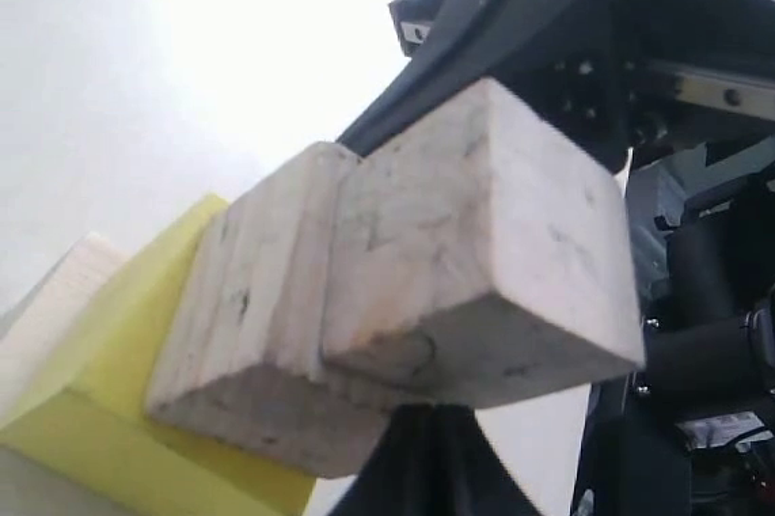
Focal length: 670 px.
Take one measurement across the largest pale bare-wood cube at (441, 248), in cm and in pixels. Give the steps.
Physical size ≈ 5.3 cm
Edge pixels: (332, 263), (626, 225)
Size in the image = √((626 − 332)² + (263 − 225)²) = 296 px
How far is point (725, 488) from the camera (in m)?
0.58
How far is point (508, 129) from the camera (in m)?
0.10
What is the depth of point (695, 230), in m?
1.48
